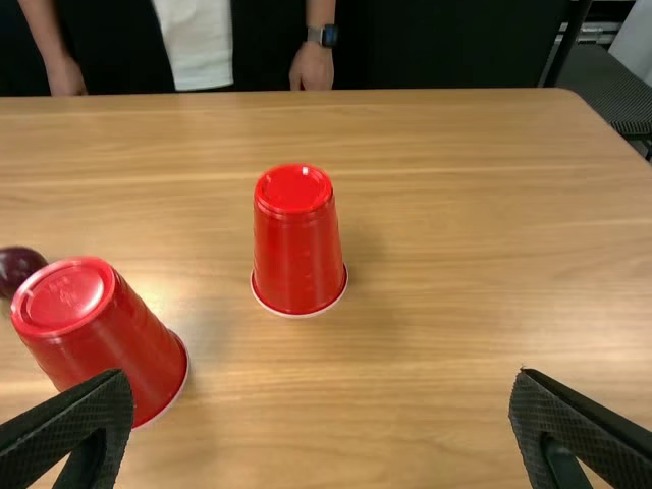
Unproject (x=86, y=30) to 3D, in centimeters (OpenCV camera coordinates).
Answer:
(-37.7, -35.0, 63.2)

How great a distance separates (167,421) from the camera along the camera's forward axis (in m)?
0.303

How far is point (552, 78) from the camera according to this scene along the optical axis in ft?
3.639

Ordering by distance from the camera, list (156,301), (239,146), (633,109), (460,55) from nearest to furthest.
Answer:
(156,301)
(239,146)
(460,55)
(633,109)

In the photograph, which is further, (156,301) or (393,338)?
(156,301)

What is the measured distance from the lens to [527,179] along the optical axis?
506 millimetres

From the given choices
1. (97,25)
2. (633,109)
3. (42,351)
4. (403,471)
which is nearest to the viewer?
(42,351)

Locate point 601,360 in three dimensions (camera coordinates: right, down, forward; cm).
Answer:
(24.3, 9.8, 33.6)

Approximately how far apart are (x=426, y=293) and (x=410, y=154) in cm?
23.6

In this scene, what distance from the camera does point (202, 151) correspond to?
0.552 m

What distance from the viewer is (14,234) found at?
1.451 feet

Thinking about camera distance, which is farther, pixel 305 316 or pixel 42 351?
pixel 305 316

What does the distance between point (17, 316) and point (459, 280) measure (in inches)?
14.18

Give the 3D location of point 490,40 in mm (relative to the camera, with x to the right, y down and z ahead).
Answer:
(392, -473, 898)

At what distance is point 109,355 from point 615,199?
563 millimetres

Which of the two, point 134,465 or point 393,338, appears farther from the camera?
point 393,338

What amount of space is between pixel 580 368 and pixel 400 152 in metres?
0.337

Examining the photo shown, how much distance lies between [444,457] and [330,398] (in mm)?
93

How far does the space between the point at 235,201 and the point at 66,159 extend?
0.264m

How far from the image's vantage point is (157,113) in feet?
2.046

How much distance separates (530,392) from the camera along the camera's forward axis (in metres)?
0.085

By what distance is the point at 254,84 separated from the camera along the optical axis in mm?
726

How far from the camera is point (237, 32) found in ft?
2.160
